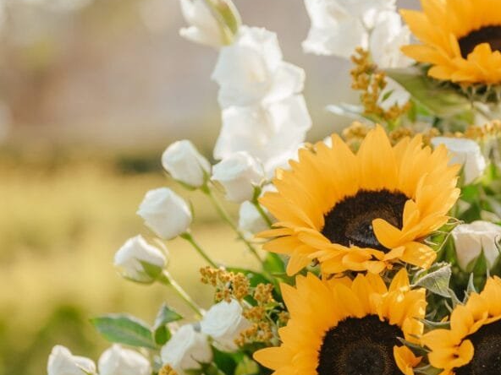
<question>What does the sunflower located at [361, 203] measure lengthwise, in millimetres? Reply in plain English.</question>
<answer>Roughly 123 millimeters at its longest.</answer>
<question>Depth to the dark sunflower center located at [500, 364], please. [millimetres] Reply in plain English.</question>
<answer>Close to 1135 millimeters.</answer>
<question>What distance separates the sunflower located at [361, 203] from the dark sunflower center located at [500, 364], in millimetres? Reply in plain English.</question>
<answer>Roughly 140 millimeters in a straight line.</answer>
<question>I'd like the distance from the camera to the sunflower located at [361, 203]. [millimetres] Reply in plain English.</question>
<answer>Roughly 1188 millimeters from the viewpoint.</answer>
